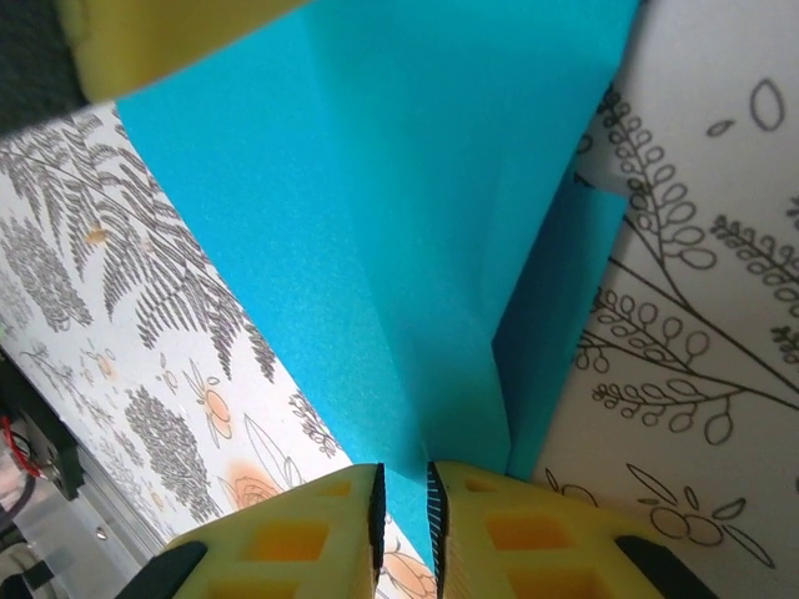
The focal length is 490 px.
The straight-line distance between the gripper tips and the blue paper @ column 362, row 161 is 2.4 in.
